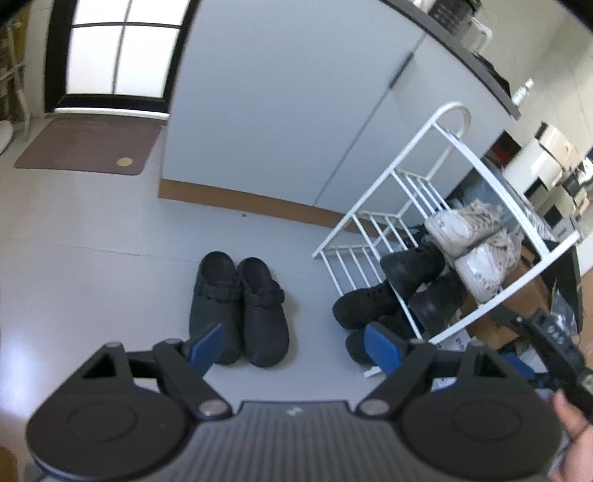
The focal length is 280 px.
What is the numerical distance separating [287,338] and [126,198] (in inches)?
22.28

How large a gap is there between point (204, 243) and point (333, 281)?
1.214ft

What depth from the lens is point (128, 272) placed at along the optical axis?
541 mm

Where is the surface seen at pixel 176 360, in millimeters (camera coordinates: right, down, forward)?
(-38, 31, 78)

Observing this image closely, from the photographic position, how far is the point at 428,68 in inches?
18.68

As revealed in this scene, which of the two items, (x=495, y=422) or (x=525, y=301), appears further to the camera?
(x=525, y=301)

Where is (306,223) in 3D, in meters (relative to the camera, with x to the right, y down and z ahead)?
(0.033, -0.124, 0.875)

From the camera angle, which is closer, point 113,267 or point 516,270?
point 113,267

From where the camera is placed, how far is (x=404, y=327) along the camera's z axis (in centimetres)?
61.4

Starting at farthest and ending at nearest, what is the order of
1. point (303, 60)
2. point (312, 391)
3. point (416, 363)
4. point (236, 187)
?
point (236, 187), point (312, 391), point (303, 60), point (416, 363)

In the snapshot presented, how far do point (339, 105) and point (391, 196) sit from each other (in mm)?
361

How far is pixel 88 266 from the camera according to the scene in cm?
50.0

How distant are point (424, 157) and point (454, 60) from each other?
31.3 cm

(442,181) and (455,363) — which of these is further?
(442,181)

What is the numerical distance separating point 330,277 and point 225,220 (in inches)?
13.26

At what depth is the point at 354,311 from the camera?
0.65 metres

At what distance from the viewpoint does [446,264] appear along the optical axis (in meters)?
0.59

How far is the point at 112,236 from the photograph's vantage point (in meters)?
0.57

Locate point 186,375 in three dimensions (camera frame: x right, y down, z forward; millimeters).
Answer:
(-31, 32, 70)

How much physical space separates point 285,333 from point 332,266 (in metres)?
0.30

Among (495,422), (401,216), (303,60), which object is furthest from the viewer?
(401,216)

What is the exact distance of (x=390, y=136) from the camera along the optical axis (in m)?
0.64

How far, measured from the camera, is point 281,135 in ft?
1.97
